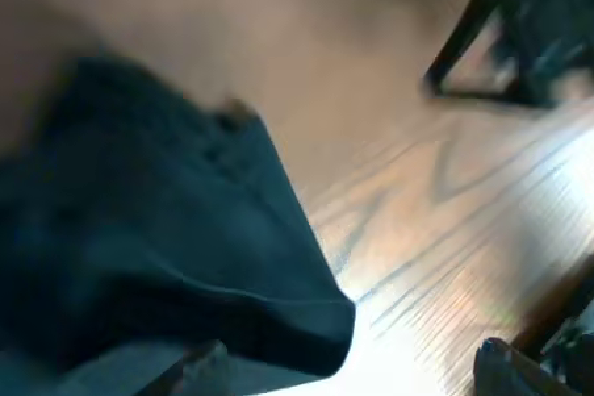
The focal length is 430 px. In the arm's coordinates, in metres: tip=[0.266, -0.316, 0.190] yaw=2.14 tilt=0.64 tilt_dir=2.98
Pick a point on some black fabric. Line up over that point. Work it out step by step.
Black fabric: pixel (129, 262)
Spot straight below the gripper: (212, 262)
Gap right in the picture ≈ -0.047 m
Gap up in the picture ≈ 0.002 m
Picture right, in the arm's axes = (cos(yaw), sin(yaw)) = (cos(2.14), sin(2.14)) = (-0.539, 0.842)
Picture up, in the arm's axes = (-sin(yaw), cos(yaw)) = (-0.842, -0.539)
Move = gap right · picture right + gap up · picture up = -0.047 · (-0.539, 0.842) + 0.002 · (-0.842, -0.539) = (0.024, -0.041) m
New position = tip + move = (0.266, -0.316) + (0.024, -0.041) = (0.290, -0.357) m
Length of the move = √(0.024² + (-0.041)²) = 0.048 m
Lined up to begin with (within 0.02 m)? 0.048 ≥ 0.02, so no
